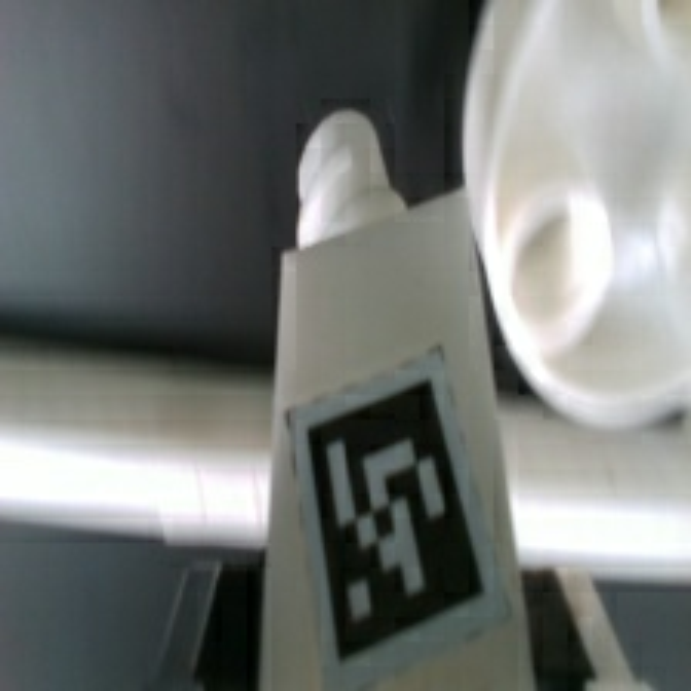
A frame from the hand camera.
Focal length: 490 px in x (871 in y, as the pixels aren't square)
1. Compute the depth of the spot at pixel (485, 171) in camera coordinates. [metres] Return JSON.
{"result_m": 0.143}
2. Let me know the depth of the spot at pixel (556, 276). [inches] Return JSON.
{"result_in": 6.4}
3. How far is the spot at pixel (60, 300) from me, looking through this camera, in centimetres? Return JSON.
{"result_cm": 18.4}
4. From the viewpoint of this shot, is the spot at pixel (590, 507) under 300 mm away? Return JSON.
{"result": true}
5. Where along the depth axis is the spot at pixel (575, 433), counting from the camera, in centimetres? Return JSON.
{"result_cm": 18.9}
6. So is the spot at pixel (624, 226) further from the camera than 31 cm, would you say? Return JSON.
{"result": false}
